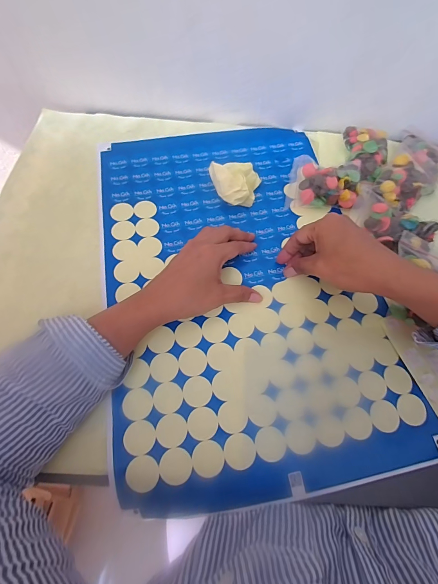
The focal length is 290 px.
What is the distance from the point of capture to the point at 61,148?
43.0 centimetres

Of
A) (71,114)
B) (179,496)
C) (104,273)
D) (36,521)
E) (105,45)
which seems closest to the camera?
(36,521)

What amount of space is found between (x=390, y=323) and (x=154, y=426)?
280mm

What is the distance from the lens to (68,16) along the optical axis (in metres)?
0.372

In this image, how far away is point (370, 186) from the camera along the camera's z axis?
0.397 meters

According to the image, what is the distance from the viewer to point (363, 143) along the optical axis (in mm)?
426

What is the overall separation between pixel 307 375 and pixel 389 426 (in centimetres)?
9.0

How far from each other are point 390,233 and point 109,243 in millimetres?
354

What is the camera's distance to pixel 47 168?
410mm

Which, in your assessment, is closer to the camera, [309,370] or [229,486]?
[229,486]

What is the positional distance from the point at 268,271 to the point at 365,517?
0.256 metres

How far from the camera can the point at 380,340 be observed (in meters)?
0.332

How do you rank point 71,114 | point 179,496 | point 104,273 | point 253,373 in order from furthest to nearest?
point 71,114
point 104,273
point 253,373
point 179,496

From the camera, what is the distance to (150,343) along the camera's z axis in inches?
12.57

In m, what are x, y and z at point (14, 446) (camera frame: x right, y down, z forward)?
(-0.158, 0.119, 0.232)

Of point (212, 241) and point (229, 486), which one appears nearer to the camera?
point (229, 486)

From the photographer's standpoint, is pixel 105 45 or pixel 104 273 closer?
pixel 104 273

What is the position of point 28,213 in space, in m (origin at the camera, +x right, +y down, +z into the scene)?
(-0.244, -0.101, 0.377)

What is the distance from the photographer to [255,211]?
0.401m

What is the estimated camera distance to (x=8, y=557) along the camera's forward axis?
6.87 inches

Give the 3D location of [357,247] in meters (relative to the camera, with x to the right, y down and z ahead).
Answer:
(0.131, -0.043, 0.276)

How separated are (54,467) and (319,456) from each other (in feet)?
0.792

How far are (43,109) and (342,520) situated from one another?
2.145ft
